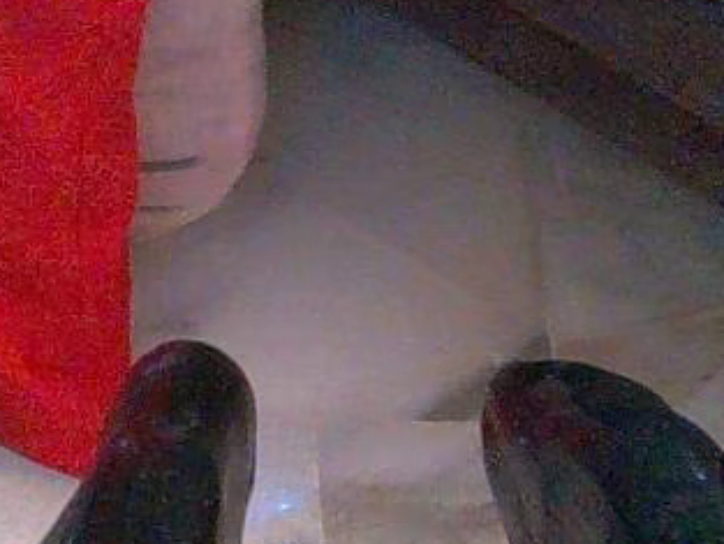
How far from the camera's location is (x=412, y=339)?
65.4cm

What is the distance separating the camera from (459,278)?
26.12 inches

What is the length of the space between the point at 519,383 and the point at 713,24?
328 mm

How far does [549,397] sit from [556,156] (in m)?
0.610

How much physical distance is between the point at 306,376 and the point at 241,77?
0.763ft

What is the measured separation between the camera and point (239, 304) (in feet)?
2.137

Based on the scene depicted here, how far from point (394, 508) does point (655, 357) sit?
20.7 centimetres

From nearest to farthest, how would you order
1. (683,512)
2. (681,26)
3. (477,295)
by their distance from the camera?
(683,512) → (681,26) → (477,295)

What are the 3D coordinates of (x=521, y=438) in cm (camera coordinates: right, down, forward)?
(1.5, 1.6, 9.3)

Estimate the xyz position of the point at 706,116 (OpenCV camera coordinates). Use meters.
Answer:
(0.154, -0.069, 0.448)

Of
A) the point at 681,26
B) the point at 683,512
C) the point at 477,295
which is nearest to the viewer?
the point at 683,512

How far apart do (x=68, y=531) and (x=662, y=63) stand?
405 mm

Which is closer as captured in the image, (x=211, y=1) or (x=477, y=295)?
(x=211, y=1)

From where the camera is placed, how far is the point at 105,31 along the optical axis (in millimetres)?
361

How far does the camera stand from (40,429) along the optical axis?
1.680ft

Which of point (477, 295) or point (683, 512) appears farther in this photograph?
point (477, 295)

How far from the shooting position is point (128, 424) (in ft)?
0.252

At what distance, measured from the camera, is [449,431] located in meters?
0.642

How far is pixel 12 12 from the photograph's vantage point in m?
0.336

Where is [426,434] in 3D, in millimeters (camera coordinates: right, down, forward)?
(42, 111, 642)

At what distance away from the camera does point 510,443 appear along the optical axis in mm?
97

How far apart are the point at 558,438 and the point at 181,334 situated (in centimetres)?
58.0
